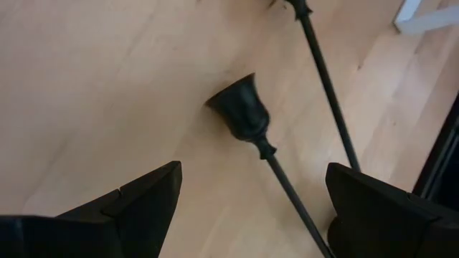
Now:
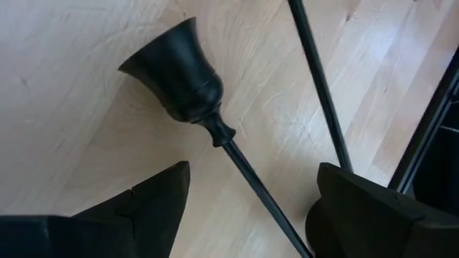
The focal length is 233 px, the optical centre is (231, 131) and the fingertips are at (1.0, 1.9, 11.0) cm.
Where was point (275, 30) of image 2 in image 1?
[303, 76]
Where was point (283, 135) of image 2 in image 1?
[309, 157]
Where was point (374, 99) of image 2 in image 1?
[385, 131]
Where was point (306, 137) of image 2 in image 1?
[327, 159]
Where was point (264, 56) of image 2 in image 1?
[294, 96]
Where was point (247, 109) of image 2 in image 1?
[282, 135]
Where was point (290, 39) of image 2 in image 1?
[314, 83]
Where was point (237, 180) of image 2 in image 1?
[272, 191]
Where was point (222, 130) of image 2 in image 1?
[267, 147]
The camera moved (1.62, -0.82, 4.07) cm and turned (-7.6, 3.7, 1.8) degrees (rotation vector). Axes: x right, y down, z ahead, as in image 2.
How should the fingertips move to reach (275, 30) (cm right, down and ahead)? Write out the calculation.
Match in image 1: (303, 76)
Lens distortion: small
Without the rotation = (303, 76) rotated by (7.6, -3.7, -1.8) degrees = (287, 41)
Shift in x = 287 - 275 = 12 px
Pixels from centre = 287 - 231 = 56 px
Depth = (focal length * move right - pixels from centre * move ahead) / shift = (233 * 1.62 - 56 * 4.07) / 12 = (377.46 - 227.92) / 12 = 149.54 / 12 = 12.5 cm
Right of the camera = (x - centre x) * depth / focal length = (275 - 231) * 12.5 / 233 = 2.4 cm
Down from the camera = (y - centre y) * depth / focal length = (30 - 131) * 12.5 / 233 = -5.4 cm
From the fingertips = (right, down, depth) - fingertips = (2.4, -5.4, 12.5) - (1.0, 1.9, 11.0) = (1.4, -7.3, 1.5) cm
Between the fingers? no
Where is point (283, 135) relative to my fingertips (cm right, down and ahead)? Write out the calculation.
Match in image 1: (309, 157)
Lens distortion: small
Without the rotation = (309, 157) rotated by (7.6, -3.7, -1.8) degrees = (293, 124)
Shift in y = 124 - 135 = -11 px
Pixels from centre = 124 - 131 = -7 px
Depth = (focal length * move down - pixels from centre * move ahead) / shift = (233 * (-0.82) - (-7) * 4.07) / (-11) = (-191.06 - (-28.49)) / (-11) = -162.57 / (-11) = 14.8 cm
Right of the camera = (x - centre x) * depth / focal length = (283 - 231) * 14.8 / 233 = 3.3 cm
Down from the camera = (y - centre y) * depth / focal length = (135 - 131) * 14.8 / 233 = 0.3 cm
From the fingertips = (right, down, depth) - fingertips = (3.3, 0.3, 14.8) - (1.0, 1.9, 11.0) = (2.3, -1.6, 3.8) cm
Between the fingers? no
